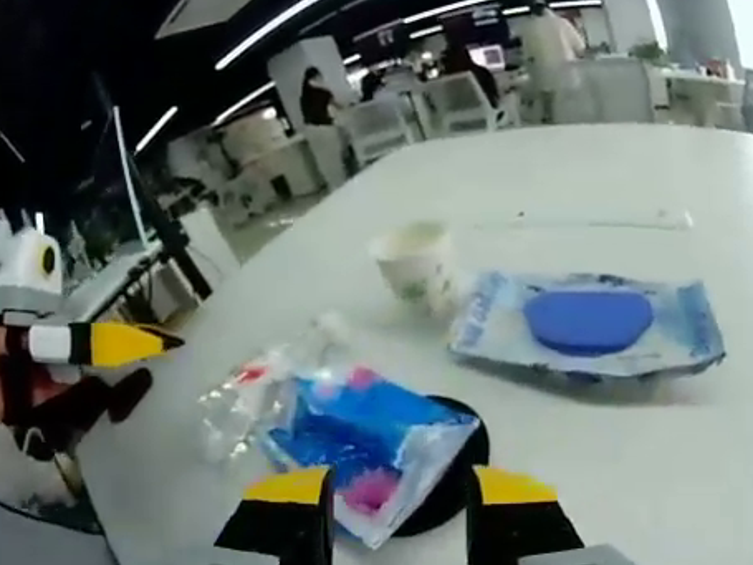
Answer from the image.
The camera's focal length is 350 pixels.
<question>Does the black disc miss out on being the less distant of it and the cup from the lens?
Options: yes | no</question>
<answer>no</answer>
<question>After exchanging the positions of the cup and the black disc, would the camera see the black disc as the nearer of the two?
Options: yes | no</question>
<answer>no</answer>
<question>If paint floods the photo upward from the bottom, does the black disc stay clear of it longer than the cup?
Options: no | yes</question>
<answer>no</answer>
